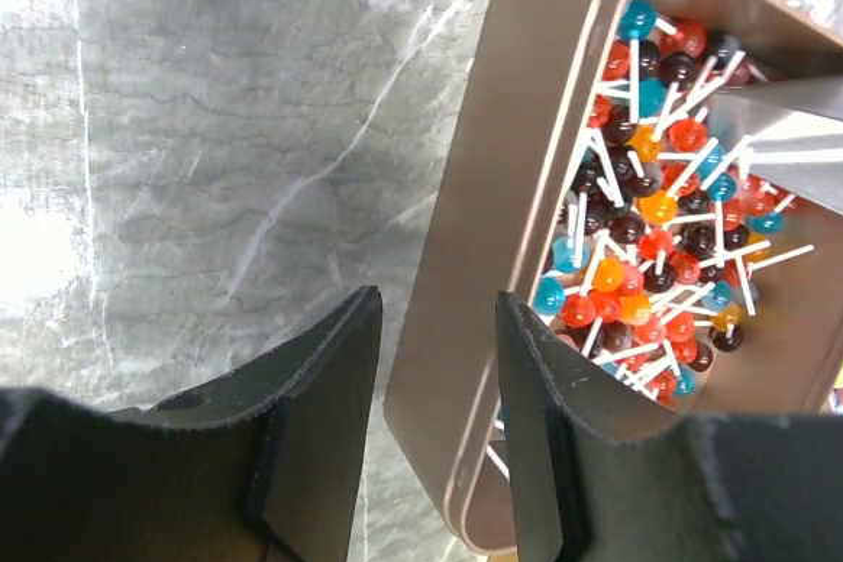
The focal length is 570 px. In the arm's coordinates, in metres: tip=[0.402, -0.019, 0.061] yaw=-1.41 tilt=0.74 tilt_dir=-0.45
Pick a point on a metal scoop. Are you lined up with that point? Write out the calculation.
Metal scoop: at (842, 141)
Going straight down, the gripper lands at: (376, 249)
Gap right in the image ≈ 0.146 m
Gap up in the image ≈ 0.037 m
Image right, in the arm's axes = (cos(yaw), sin(yaw)) = (cos(-1.41), sin(-1.41)) = (0.160, -0.987)
Image up, in the arm's axes = (-sin(yaw), cos(yaw)) = (0.987, 0.160)
Move = gap right × image right + gap up × image up = 0.146 × (0.160, -0.987) + 0.037 × (0.987, 0.160) = (0.060, -0.138) m
Goal = tip + move = (0.402, -0.019) + (0.060, -0.138) = (0.462, -0.157) m
Distance to move = √(0.060² + (-0.138)²) = 0.150 m
Lined up (within 0.02 m)? 0.150 ≥ 0.02, so no
